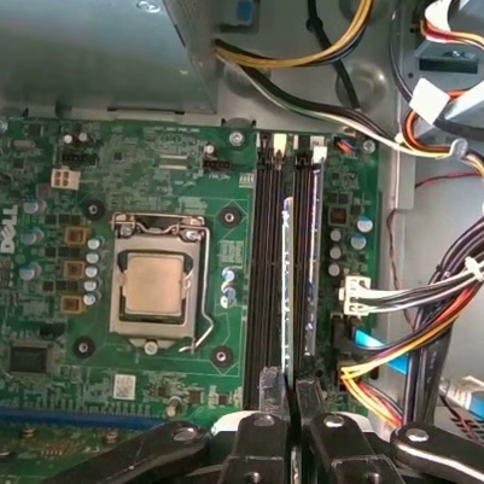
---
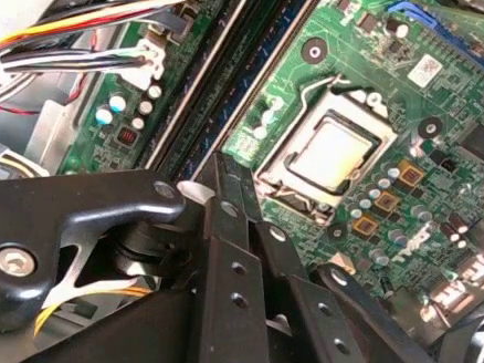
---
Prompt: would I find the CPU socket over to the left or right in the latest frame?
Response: right

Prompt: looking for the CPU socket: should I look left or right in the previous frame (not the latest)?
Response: left

